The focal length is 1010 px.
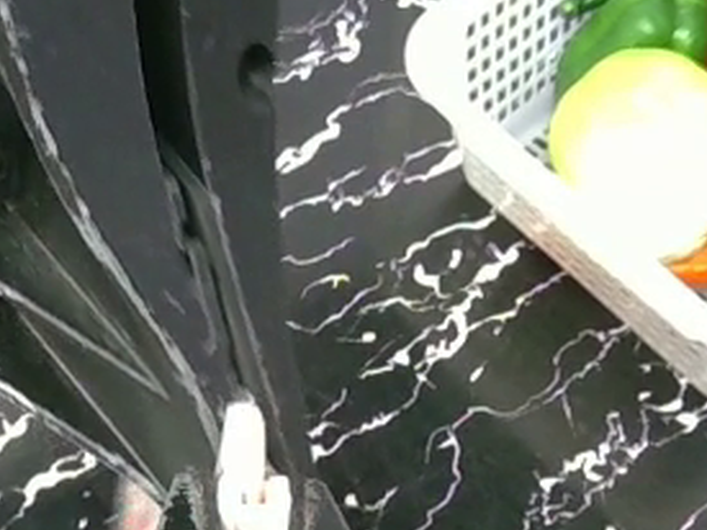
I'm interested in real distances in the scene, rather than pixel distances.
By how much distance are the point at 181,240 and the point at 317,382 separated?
384 millimetres

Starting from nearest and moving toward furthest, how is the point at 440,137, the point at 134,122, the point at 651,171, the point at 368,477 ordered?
the point at 134,122 < the point at 651,171 < the point at 368,477 < the point at 440,137

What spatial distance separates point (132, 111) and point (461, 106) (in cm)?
35.8

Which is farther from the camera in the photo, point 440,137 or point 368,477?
point 440,137

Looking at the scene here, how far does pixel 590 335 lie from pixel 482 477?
0.329 feet

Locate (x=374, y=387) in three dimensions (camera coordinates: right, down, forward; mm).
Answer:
(10, 64, 523)

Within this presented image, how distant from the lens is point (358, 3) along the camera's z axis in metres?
0.657

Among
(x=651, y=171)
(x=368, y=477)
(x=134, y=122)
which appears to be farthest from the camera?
(x=368, y=477)

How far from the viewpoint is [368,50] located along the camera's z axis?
25.09 inches

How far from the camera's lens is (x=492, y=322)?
54.5cm

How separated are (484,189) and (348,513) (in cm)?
19.7

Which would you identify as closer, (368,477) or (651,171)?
(651,171)

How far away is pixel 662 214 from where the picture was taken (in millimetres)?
460

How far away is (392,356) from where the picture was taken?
1.746 feet

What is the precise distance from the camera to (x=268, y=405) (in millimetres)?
154

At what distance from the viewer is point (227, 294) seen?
15.1cm

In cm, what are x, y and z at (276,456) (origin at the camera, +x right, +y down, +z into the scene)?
(-1.2, 3.0, 15.5)

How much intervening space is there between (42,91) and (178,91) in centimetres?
2.3

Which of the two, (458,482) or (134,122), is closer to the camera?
(134,122)

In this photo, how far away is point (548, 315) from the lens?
548mm

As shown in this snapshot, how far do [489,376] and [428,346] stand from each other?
1.41 inches

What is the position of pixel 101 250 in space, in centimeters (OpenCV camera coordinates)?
(-3.5, -0.2, 13.8)

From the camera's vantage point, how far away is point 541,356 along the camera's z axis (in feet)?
1.756
